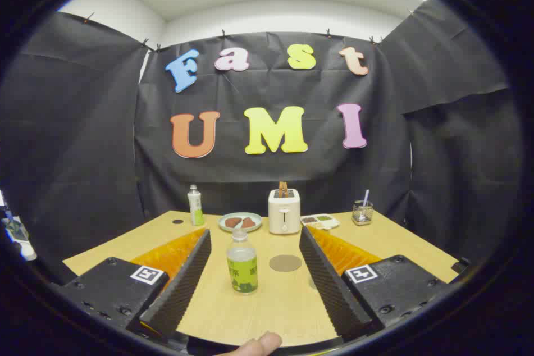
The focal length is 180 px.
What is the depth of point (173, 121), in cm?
103.2
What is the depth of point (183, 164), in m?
1.003
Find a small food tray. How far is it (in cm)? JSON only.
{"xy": [321, 221], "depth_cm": 70.0}
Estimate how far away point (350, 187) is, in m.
0.928
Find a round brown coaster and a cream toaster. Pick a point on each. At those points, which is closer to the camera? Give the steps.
Round brown coaster: at (285, 263), depth: about 42.8 cm
Cream toaster: at (284, 211), depth: about 62.2 cm
Comparison: 42.8 < 62.2
Closer to the camera: round brown coaster
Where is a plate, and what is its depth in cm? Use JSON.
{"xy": [222, 224], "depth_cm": 72.2}
